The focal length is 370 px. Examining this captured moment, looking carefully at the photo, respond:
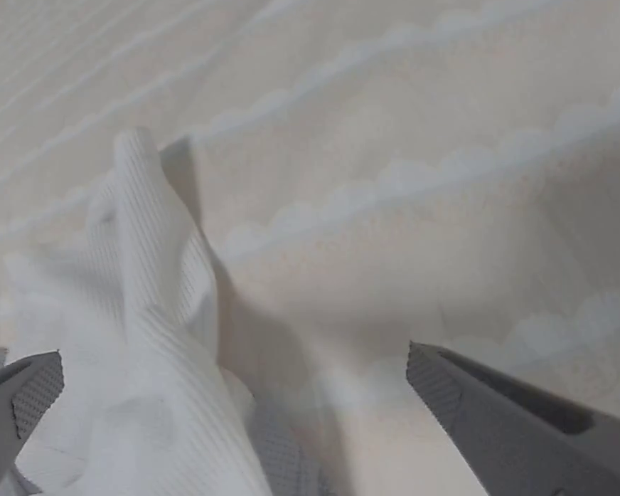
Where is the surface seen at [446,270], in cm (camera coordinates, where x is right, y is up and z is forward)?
(5.5, -1.0, 15.1)

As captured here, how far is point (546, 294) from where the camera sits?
137 millimetres

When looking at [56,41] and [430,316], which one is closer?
[430,316]

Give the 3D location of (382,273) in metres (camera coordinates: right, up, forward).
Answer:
(0.030, -0.011, 0.160)

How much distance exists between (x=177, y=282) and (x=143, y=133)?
0.085 metres

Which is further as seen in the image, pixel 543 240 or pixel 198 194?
pixel 198 194

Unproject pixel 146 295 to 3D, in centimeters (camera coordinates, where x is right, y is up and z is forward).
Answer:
(-7.1, -2.3, 15.4)

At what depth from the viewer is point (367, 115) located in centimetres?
17.6

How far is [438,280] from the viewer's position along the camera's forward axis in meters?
0.151

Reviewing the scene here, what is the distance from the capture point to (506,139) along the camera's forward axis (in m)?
0.156

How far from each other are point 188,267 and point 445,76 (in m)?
0.160

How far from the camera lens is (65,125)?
0.954 feet

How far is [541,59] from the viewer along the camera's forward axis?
156 mm

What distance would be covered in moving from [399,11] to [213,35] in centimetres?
14.7

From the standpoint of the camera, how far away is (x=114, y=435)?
0.408 ft

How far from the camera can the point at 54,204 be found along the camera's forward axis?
10.04 inches

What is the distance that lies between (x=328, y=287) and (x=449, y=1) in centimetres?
16.8

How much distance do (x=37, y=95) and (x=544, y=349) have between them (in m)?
0.521

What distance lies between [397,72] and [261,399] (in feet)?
0.562

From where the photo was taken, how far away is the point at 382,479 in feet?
0.469

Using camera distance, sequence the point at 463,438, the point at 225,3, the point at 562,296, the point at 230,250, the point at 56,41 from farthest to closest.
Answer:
the point at 56,41 > the point at 225,3 > the point at 230,250 > the point at 562,296 > the point at 463,438

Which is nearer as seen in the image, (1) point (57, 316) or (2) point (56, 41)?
(1) point (57, 316)

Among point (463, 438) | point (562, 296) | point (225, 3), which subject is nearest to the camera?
point (463, 438)
